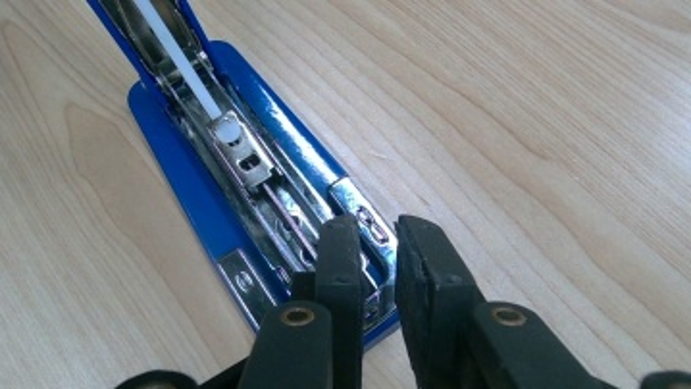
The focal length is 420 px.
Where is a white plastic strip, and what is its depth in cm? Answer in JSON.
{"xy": [156, 24], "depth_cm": 12.0}
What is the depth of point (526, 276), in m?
0.147
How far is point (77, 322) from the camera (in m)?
0.146
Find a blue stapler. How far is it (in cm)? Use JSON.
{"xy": [260, 183], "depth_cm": 14.6}
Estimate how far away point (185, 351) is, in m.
0.142
